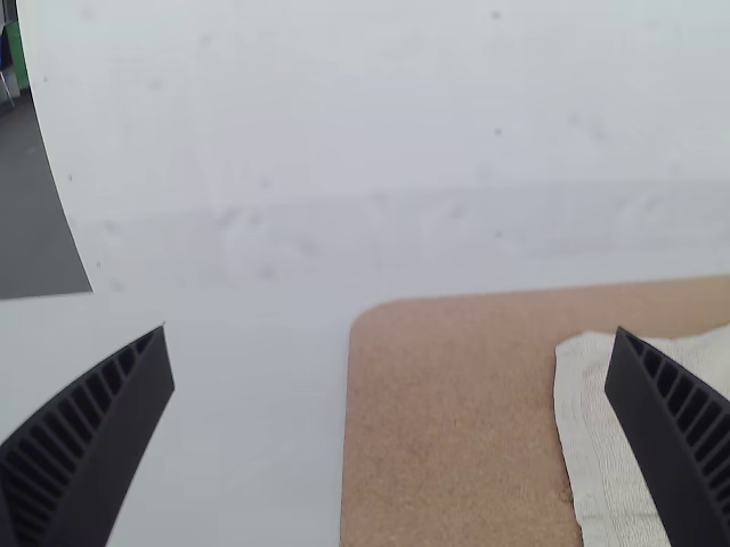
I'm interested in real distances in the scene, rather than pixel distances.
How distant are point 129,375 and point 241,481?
24.4cm

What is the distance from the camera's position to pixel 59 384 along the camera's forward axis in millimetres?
404

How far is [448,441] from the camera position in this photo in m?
0.34

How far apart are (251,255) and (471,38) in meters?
0.40

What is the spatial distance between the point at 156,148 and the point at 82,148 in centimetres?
11.2

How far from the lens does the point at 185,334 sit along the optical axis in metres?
0.44

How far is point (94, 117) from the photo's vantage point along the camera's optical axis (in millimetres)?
689

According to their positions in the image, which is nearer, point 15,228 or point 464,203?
point 464,203

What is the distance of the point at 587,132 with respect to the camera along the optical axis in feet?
2.35

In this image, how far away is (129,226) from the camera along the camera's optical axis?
0.78 m

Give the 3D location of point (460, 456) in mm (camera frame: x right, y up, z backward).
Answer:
(37, -95, -335)

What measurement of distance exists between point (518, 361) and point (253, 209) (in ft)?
1.57

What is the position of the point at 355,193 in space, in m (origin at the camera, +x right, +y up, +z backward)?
(-0.046, 0.112, -0.763)

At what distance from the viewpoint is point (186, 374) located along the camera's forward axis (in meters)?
0.41

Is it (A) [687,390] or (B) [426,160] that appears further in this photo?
(B) [426,160]

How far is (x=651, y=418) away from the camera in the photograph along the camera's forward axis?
10.8 cm

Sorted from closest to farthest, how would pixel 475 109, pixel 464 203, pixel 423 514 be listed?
pixel 423 514 < pixel 475 109 < pixel 464 203

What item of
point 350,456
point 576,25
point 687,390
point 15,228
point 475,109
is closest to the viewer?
point 687,390

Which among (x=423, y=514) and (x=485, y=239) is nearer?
(x=423, y=514)

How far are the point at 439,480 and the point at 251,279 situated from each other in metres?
0.57

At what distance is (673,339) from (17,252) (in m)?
2.19

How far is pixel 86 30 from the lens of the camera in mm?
620

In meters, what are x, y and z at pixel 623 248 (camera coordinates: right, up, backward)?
(0.315, 0.049, -0.812)
